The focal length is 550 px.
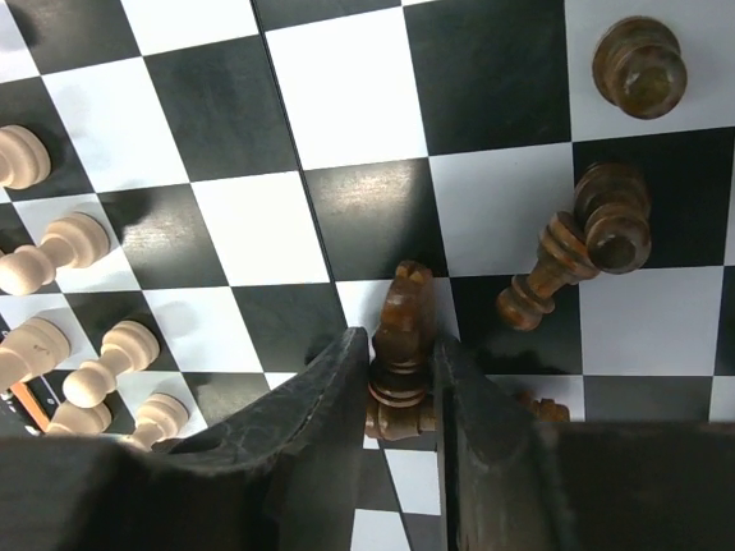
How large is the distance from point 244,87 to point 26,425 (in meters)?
0.22

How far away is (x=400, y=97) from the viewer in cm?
11.9

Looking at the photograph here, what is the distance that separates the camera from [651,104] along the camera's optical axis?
82 millimetres

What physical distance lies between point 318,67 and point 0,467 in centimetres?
10.5

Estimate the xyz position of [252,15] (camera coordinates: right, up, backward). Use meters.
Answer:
(-0.024, 0.056, -0.121)

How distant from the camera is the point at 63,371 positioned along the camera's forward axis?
20.8cm

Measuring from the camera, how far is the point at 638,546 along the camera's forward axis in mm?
28

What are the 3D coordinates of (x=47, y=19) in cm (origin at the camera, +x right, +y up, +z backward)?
(-7.5, 6.1, -13.7)

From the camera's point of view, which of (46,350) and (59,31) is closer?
(59,31)

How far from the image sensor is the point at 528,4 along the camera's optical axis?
0.10 metres

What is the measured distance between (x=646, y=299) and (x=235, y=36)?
11.2 cm

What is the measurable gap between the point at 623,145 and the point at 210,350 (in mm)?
134

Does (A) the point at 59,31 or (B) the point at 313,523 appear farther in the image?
(A) the point at 59,31

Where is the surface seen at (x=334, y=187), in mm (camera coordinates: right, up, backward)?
(-8, 22, -136)

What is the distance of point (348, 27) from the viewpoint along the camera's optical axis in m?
0.12

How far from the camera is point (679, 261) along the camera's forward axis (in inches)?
4.61

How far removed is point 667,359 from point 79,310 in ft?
0.58

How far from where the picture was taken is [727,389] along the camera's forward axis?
12.9 centimetres

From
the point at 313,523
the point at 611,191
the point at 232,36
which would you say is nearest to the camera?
the point at 313,523

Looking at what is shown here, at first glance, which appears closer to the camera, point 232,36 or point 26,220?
point 232,36

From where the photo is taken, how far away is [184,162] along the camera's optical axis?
14.6 centimetres

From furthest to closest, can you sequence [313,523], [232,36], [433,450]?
[433,450] > [232,36] > [313,523]
